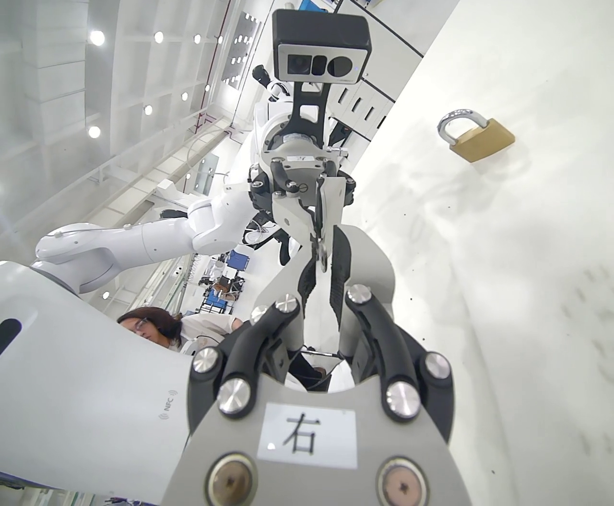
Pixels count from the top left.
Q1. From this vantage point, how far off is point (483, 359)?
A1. roughly 0.156 m

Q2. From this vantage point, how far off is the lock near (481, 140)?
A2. roughly 0.206 m

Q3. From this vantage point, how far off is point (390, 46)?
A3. roughly 1.280 m

